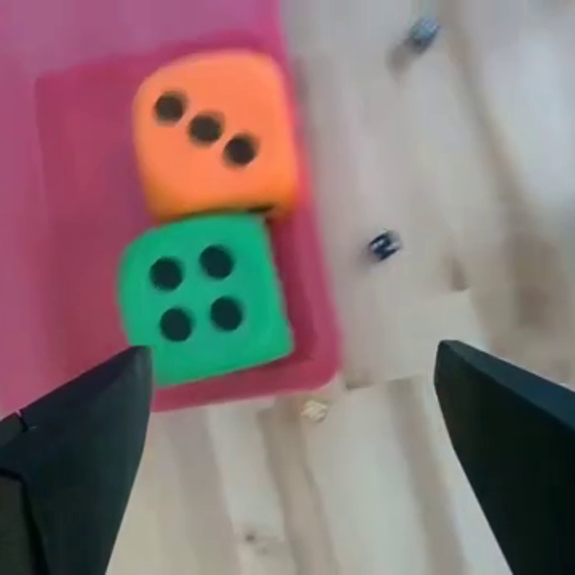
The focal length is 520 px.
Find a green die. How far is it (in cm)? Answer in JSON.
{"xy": [200, 296], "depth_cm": 25.5}
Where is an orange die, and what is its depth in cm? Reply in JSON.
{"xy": [214, 128], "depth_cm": 26.4}
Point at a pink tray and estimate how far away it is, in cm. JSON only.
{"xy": [58, 55], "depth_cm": 36.6}
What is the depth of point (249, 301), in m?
0.253
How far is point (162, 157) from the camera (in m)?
0.263
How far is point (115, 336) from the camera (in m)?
0.338
